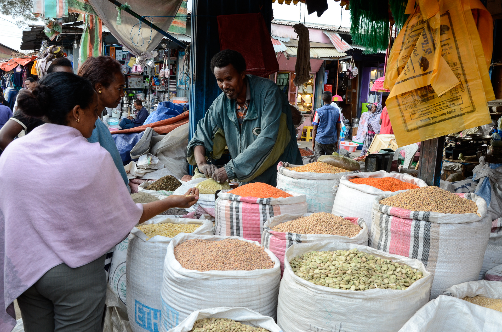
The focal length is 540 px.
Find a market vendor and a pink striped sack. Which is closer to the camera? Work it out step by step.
Market vendor: pixel (244, 126), depth ≈ 341.9 cm
Pink striped sack: pixel (434, 240), depth ≈ 231.2 cm
Depths: 231.2 < 341.9
Answer: pink striped sack
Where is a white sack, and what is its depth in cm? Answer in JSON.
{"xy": [364, 194], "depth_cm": 270.9}
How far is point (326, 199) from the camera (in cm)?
298.8
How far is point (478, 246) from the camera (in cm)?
236.0
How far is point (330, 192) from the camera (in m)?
2.986
